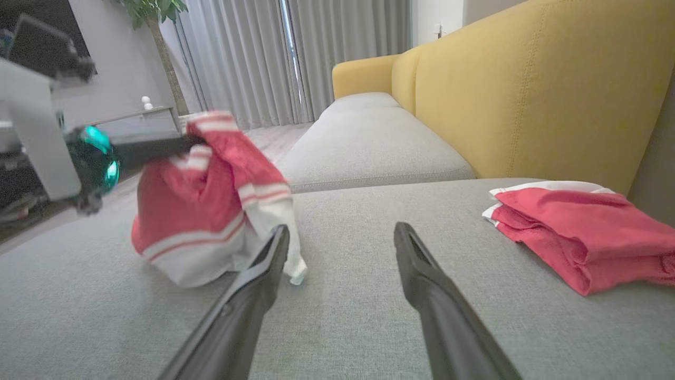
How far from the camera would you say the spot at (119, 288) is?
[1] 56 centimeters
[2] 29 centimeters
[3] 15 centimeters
2
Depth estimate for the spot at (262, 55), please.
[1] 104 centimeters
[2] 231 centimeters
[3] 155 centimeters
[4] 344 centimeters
4
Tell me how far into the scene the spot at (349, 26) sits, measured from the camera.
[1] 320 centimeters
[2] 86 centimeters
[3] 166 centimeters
1
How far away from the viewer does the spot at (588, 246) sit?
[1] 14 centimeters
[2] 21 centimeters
2
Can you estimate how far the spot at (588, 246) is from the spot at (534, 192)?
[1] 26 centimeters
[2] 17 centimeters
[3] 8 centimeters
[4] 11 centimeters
4
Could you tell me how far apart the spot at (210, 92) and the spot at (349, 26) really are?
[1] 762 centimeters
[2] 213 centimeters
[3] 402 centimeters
2
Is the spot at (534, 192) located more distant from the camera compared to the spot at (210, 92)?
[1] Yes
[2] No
2
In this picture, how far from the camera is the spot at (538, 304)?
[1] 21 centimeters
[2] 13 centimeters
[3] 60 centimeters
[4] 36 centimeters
1
